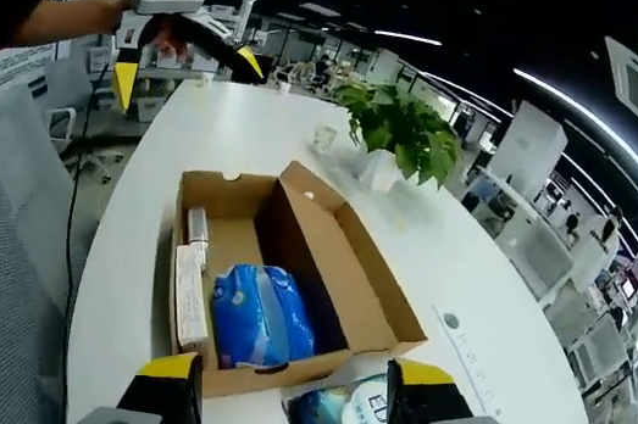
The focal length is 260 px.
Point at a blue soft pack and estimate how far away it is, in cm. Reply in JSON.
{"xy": [261, 322], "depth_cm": 24.0}
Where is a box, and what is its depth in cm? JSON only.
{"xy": [288, 222], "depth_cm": 35.3}
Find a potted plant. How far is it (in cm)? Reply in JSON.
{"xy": [405, 134], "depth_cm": 55.4}
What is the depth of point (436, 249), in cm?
57.8
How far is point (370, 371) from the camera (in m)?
0.296
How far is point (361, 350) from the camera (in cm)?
23.0
